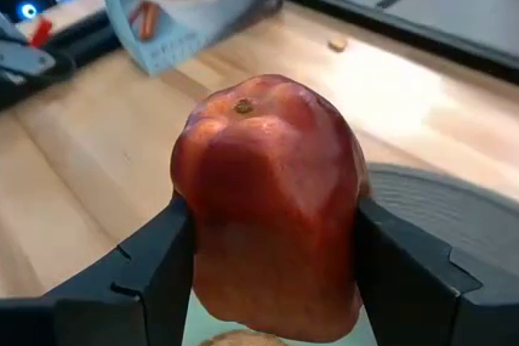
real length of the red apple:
7.0 centimetres
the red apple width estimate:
4.1 centimetres
